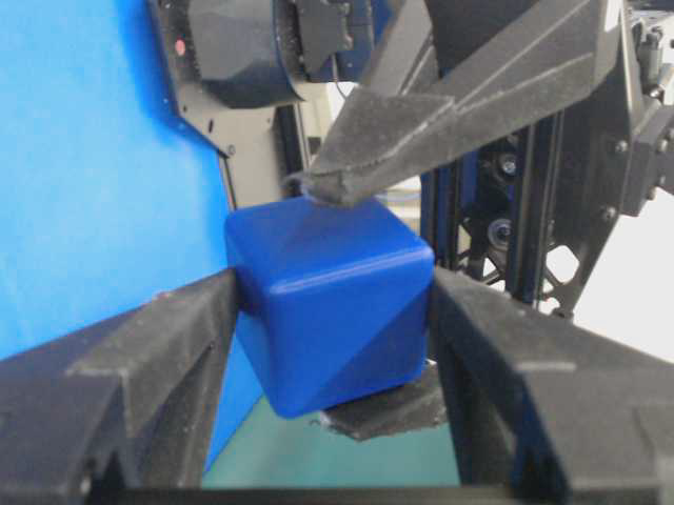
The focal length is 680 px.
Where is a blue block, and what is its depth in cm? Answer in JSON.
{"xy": [335, 279], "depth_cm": 13.1}
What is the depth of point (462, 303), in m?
0.126
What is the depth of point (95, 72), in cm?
45.1
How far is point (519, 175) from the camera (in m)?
0.202
